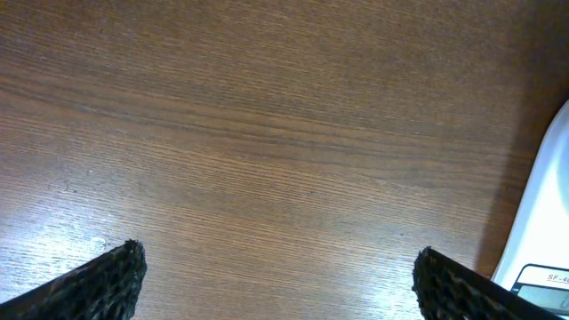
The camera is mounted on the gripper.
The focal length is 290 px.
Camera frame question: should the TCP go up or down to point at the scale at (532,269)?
Down.
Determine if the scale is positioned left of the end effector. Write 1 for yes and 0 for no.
0
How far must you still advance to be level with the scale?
Approximately 0.085 metres.
